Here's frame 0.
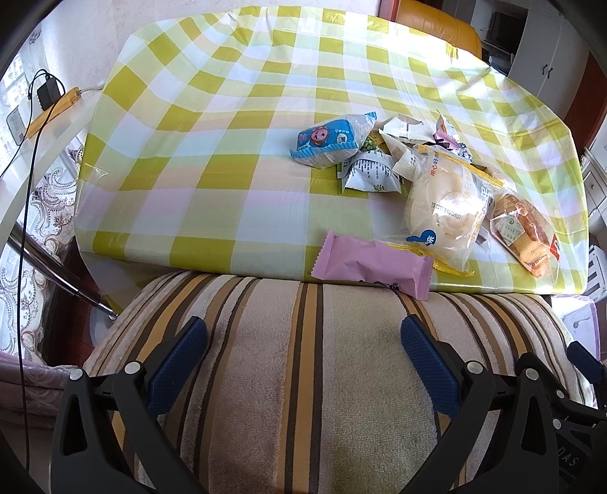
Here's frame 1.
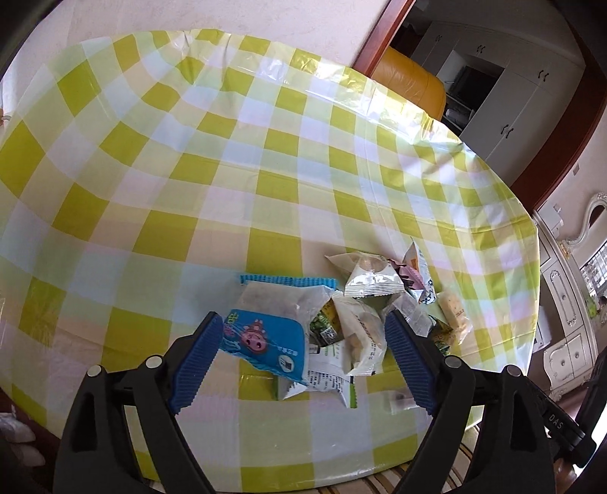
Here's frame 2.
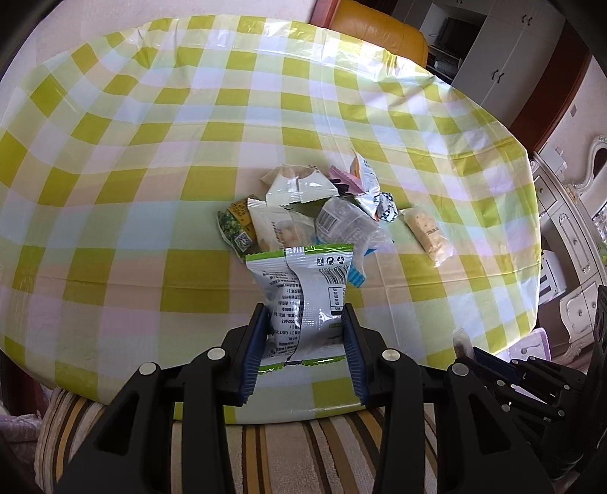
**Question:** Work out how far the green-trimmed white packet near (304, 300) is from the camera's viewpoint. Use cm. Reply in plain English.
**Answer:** The green-trimmed white packet near (304, 300) has a depth from the camera of 10.7 cm.

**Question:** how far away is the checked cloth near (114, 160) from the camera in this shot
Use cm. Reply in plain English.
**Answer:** Seen from the camera, the checked cloth near (114, 160) lies at a depth of 21.5 cm.

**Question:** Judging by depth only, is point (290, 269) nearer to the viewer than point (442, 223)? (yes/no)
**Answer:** yes

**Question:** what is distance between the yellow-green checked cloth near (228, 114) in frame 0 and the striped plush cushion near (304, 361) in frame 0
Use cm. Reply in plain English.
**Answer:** The distance separating the yellow-green checked cloth near (228, 114) in frame 0 and the striped plush cushion near (304, 361) in frame 0 is roughly 33.4 cm.

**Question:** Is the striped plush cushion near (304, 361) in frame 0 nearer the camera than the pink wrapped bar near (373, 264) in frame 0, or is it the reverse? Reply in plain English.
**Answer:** Weighing the striped plush cushion near (304, 361) in frame 0 against the pink wrapped bar near (373, 264) in frame 0 for camera distance, the nearer is the striped plush cushion.

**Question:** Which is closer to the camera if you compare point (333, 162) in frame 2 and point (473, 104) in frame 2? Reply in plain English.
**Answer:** The nearer to the camera, of point (333, 162) in frame 2 and point (473, 104) in frame 2, is point (333, 162) in frame 2.

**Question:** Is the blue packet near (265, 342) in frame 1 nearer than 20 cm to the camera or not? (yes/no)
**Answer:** yes

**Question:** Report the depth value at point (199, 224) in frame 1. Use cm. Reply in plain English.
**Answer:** The estimated depth of point (199, 224) in frame 1 from the camera is 22.4 cm.

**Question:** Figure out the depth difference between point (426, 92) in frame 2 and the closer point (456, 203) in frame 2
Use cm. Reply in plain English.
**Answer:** From the camera, point (426, 92) in frame 2 is more distant than point (456, 203) in frame 2 by 7.2 cm.

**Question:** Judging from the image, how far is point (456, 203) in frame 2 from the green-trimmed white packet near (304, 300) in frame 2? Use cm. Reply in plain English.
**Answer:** The distance from point (456, 203) in frame 2 to the green-trimmed white packet near (304, 300) in frame 2 is 37.0 cm.

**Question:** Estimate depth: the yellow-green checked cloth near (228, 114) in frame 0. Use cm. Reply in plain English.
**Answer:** From where the picture was taken, the yellow-green checked cloth near (228, 114) in frame 0 is about 28.8 cm away.

